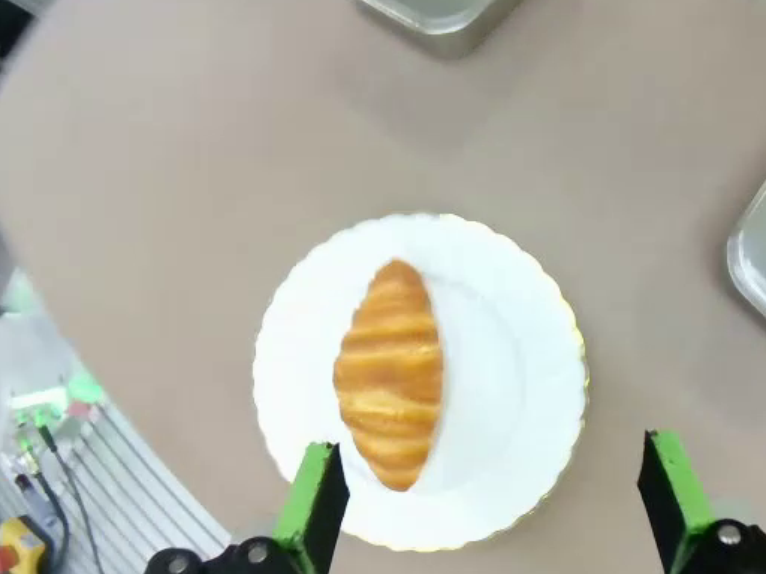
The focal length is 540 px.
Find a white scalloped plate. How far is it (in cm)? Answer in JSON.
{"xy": [510, 365], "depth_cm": 34.0}
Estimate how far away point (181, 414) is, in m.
0.378
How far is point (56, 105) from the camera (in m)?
0.415
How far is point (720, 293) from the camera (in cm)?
33.3
